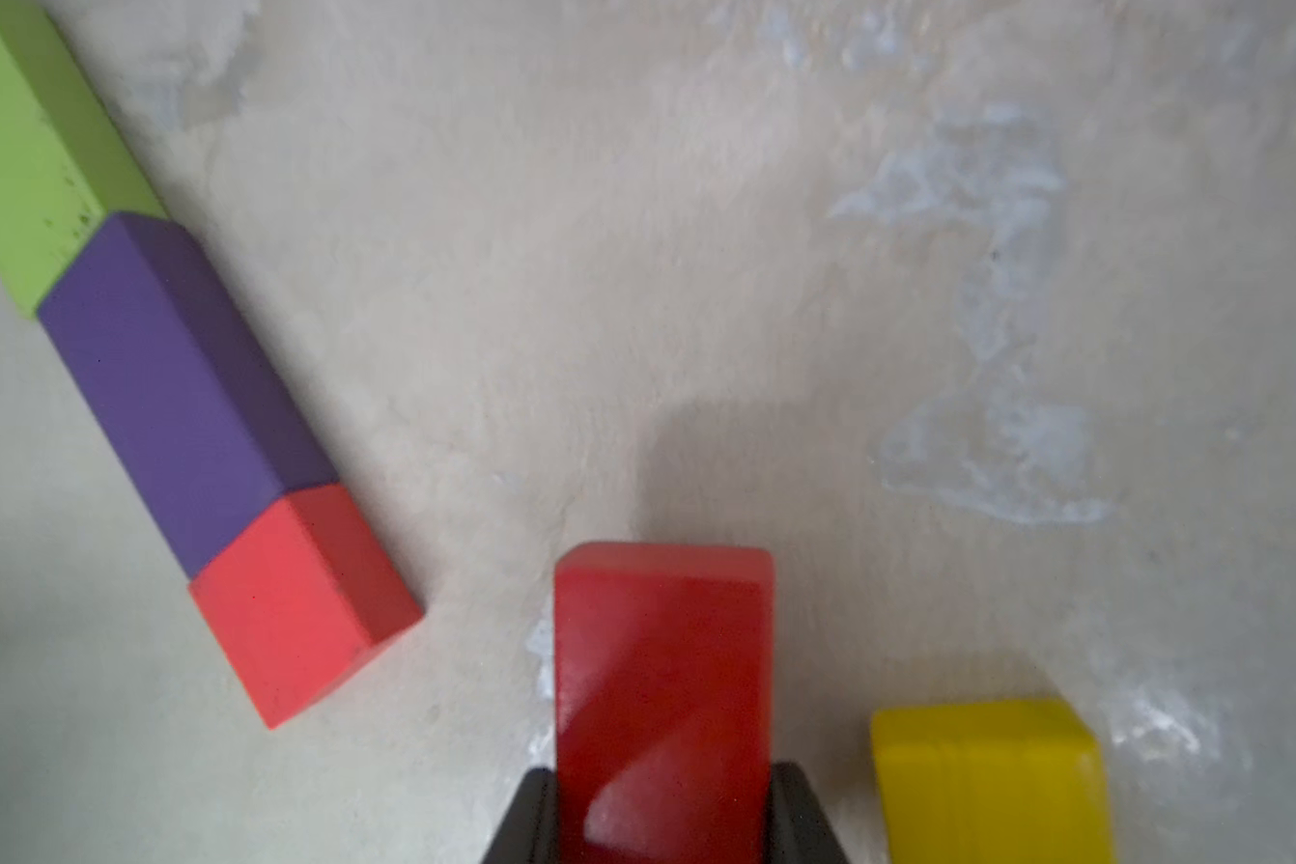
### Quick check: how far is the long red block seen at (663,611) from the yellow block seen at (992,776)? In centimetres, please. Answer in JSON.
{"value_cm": 5.1}

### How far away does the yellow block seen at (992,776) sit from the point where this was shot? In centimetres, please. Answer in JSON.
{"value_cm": 9.1}

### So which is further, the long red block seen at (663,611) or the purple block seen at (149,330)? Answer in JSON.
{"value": "purple block"}

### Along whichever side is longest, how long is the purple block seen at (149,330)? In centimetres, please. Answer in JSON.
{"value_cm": 6.0}

